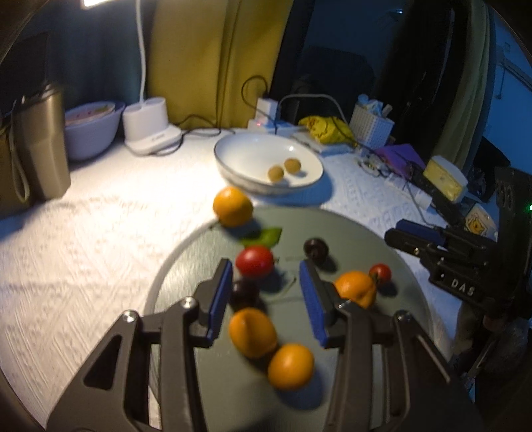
width check, the red tomato seen at 254,261 vs 1 centimetre: is it wider

yes

Give me the range from the camera to the round grey tray seen at 349,233.

~25.7 centimetres

Say the depth of the red tomato seen at 254,261.

~17.0 centimetres

How far off is the round grey tray seen at 349,233 from the red tomato seen at 254,261?

~15.1 centimetres

